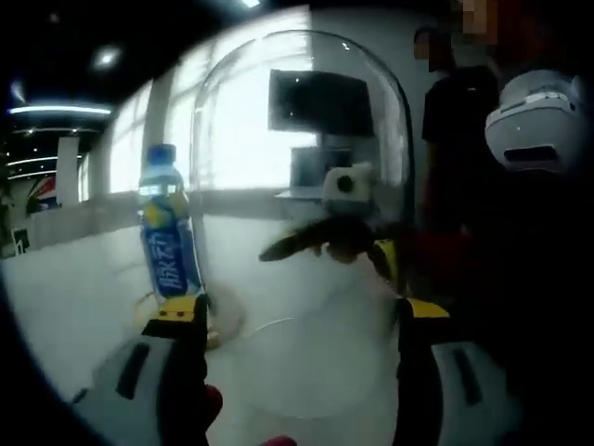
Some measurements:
distance from camera to the blue-labelled bottle at <167, 227> in cm? 17.6
How far do you reckon the blue-labelled bottle at <167, 227> is from point <165, 289> in cm? 7.8
What depth would a depth sensor at the camera report for point <165, 289> in cm? 18.2
depth of point <196, 79>
Give it in cm. 167.2
How far away from the viewer does point <168, 155> sit in cm? 17.8
